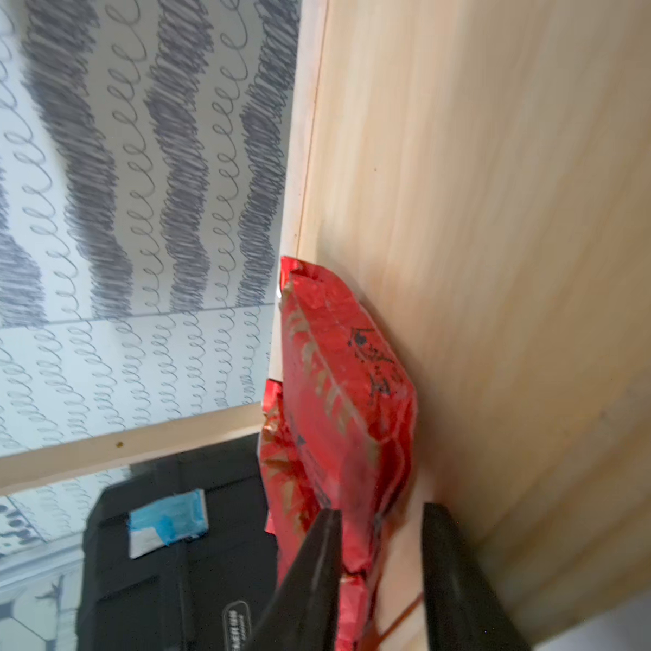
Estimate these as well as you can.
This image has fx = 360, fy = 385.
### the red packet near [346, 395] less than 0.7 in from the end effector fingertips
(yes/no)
no

